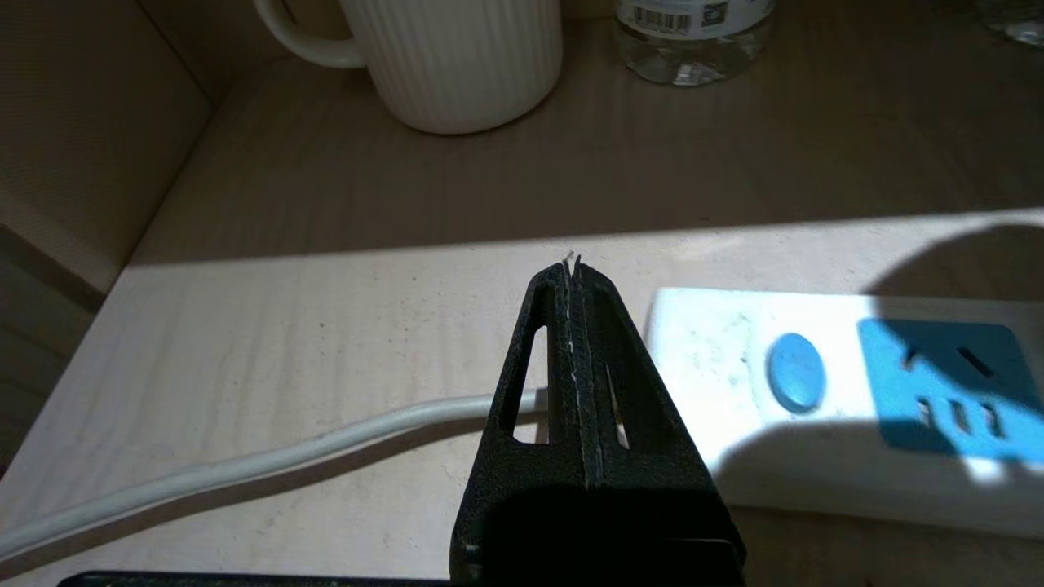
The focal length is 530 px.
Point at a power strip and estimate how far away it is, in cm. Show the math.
Pixel: (849, 407)
Edges: (840, 513), (850, 295)
Span in the image = √((850 − 840)² + (513 − 295)²) = 218 px
True span ≈ 5.6 cm
Depth = focal length × true span / span in the image = 530 × 5.6 / 218 = 13.6 cm
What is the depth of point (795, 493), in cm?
12.6
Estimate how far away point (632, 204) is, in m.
0.204
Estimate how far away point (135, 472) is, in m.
0.172
